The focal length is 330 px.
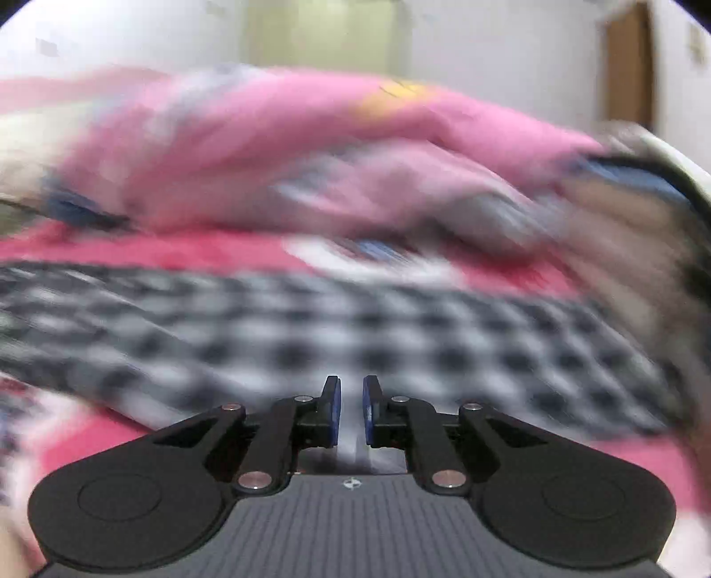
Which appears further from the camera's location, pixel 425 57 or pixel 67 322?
pixel 425 57

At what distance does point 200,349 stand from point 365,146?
450 mm

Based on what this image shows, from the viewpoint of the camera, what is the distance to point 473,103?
52.8 cm

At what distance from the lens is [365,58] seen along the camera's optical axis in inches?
68.40

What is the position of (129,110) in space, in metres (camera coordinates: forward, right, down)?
(0.447, -0.429, -0.375)

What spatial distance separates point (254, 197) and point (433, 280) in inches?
14.06

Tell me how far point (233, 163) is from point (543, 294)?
1.744ft

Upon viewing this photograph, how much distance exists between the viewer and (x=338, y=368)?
0.240 meters

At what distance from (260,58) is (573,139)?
224.3cm

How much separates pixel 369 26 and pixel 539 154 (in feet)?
6.212

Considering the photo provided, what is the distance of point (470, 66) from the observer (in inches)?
69.10

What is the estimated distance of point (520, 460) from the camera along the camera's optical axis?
62 mm

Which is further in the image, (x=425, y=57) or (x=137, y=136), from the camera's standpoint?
(x=425, y=57)

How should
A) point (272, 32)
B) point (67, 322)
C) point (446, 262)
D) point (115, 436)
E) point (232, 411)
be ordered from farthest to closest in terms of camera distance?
point (272, 32) → point (446, 262) → point (67, 322) → point (115, 436) → point (232, 411)

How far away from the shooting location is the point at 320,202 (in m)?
0.538

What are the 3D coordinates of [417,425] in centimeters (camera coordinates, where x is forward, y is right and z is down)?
(8.4, 1.7, 3.2)

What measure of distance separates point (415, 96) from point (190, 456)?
0.628 m

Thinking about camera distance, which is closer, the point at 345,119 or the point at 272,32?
the point at 345,119

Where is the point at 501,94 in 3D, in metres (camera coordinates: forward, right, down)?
(1.812, 1.028, -1.478)

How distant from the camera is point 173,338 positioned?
0.250m

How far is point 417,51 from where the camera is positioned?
1775mm

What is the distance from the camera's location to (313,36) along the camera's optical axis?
169.0cm

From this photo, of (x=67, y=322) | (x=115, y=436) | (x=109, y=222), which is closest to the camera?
(x=115, y=436)
